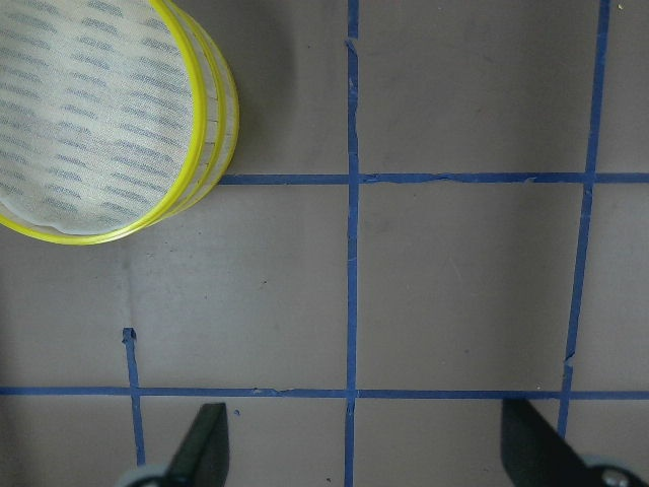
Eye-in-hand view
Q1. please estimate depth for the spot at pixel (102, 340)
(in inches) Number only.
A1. 20.6

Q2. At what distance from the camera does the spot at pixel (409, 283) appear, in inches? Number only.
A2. 19.7

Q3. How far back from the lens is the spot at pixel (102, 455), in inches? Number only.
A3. 21.8

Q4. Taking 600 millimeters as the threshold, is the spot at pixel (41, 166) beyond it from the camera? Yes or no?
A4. no

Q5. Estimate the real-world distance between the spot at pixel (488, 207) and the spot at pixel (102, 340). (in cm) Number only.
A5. 43.9

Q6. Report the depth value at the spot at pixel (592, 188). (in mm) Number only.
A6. 473

